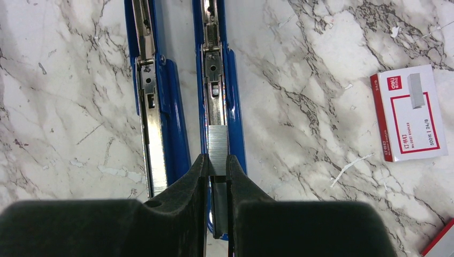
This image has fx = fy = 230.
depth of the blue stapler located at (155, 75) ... 16.9 centimetres
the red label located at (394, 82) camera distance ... 17.2 centimetres
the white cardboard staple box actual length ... 6.7 centimetres
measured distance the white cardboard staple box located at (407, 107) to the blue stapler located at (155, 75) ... 18.8 centimetres
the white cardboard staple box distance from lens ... 17.1 centimetres
